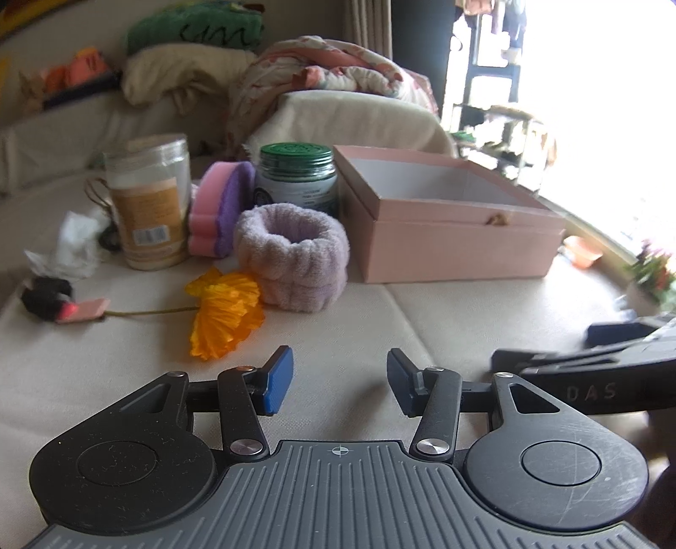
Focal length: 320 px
Which is the closer of the two, the lilac terry-cloth wristband or the open pink cardboard box?
=> The lilac terry-cloth wristband
the lilac terry-cloth wristband, width
(in centimeters)
=> 7.1 centimeters
